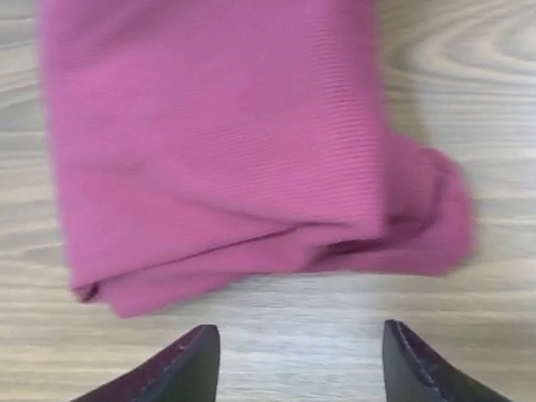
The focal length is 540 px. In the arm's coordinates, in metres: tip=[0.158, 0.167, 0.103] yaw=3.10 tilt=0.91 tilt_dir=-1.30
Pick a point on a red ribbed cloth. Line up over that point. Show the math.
Red ribbed cloth: at (226, 150)
Spot straight below the gripper: (377, 308)
Gap right in the image ≈ -0.038 m
Gap up in the image ≈ 0.059 m
Image right, in the arm's axes = (cos(yaw), sin(yaw)) = (cos(3.10), sin(3.10)) = (-0.999, 0.042)
Image up, in the arm's axes = (-sin(yaw), cos(yaw)) = (-0.042, -0.999)
Move = gap right × image right + gap up × image up = -0.038 × (-0.999, 0.042) + 0.059 × (-0.042, -0.999) = (0.035, -0.061) m
New position = tip + move = (0.158, 0.167) + (0.035, -0.061) = (0.193, 0.106) m
Length of the move = √(0.035² + (-0.061)²) = 0.070 m
Lined up before the move (within 0.02 m)? 0.070 ≥ 0.02, so no
